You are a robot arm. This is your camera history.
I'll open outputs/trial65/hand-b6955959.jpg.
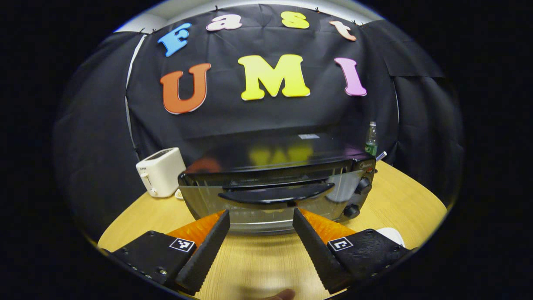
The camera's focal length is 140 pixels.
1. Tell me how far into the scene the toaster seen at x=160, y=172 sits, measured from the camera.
35.6 cm
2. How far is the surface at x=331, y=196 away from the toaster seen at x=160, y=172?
48.0 cm
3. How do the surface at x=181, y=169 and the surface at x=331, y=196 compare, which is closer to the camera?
the surface at x=331, y=196
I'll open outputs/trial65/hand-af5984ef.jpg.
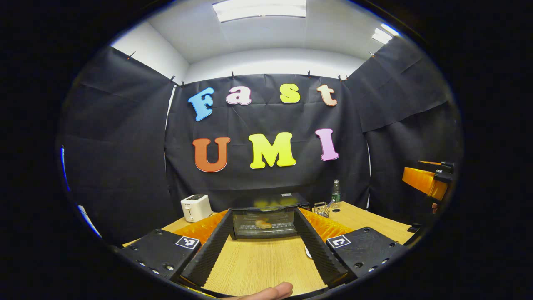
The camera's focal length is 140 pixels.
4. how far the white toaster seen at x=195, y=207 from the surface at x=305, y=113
105.8 cm
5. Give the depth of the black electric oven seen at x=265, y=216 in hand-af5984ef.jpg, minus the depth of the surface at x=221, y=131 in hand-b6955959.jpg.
-15.7 cm
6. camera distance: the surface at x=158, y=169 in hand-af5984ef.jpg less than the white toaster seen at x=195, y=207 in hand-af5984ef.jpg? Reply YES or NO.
NO
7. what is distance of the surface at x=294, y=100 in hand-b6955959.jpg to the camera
59.8 cm
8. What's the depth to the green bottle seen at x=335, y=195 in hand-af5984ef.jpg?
67.6 cm
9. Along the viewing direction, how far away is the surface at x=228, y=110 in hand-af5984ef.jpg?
99.9 cm
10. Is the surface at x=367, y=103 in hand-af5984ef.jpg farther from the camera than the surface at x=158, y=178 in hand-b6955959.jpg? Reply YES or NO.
YES
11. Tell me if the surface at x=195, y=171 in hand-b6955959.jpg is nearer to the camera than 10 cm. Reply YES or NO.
NO
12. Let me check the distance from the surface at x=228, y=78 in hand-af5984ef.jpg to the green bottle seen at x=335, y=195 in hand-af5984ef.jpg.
138.4 cm
